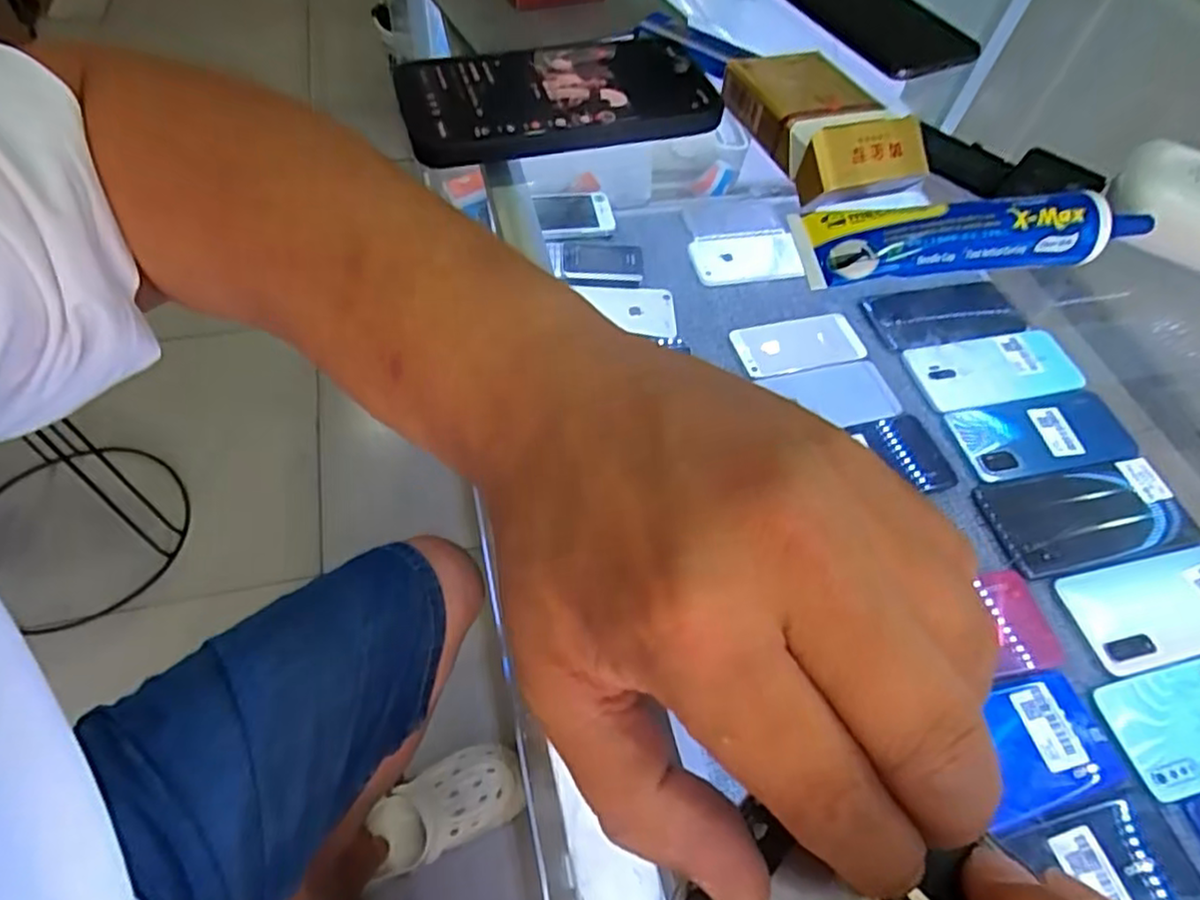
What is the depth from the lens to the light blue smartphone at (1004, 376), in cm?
63.7
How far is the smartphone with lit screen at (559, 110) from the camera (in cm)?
32.7
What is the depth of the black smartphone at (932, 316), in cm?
67.8
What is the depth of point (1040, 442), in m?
0.59
